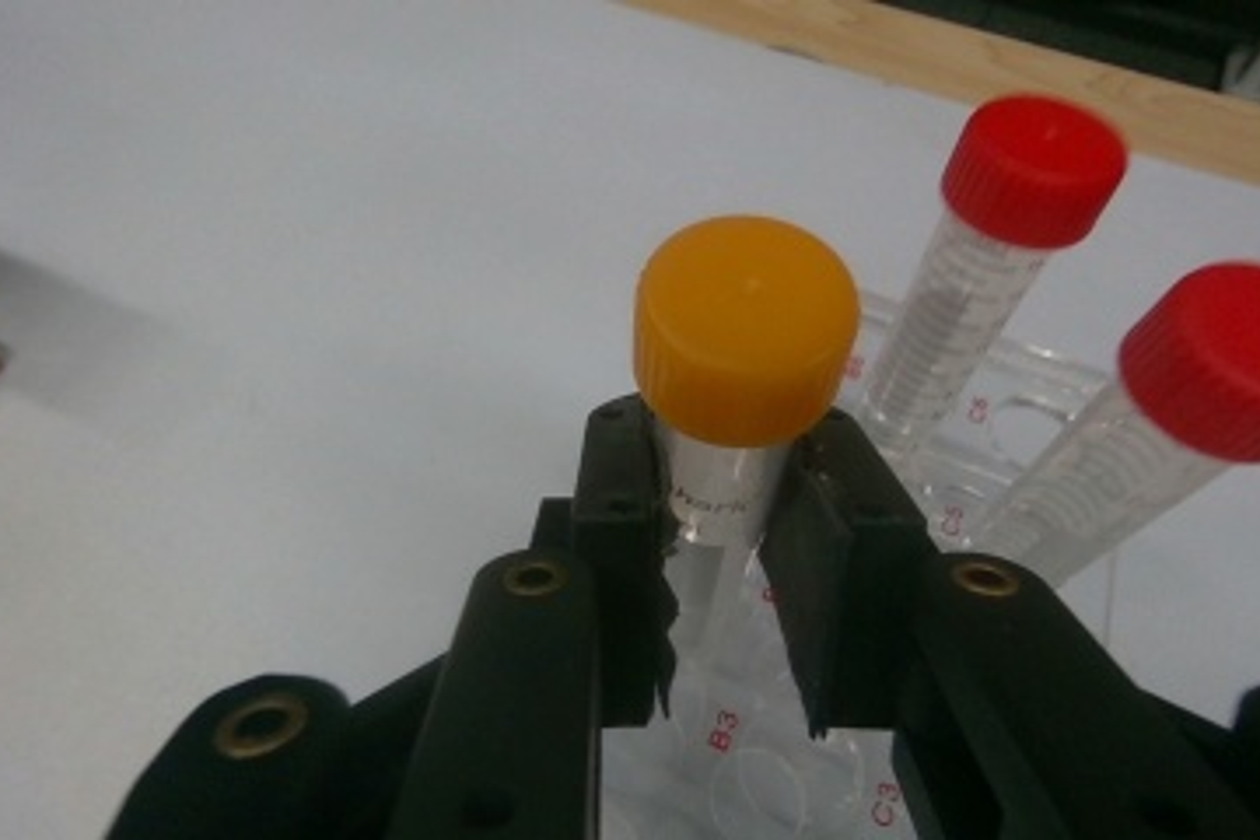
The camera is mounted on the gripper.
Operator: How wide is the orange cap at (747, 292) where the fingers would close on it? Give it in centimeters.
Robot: 1.7 cm
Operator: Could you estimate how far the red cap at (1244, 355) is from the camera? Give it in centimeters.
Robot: 7.8 cm
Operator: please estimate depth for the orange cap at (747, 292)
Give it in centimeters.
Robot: 5.7 cm
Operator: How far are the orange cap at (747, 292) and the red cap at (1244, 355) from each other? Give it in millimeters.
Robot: 58 mm
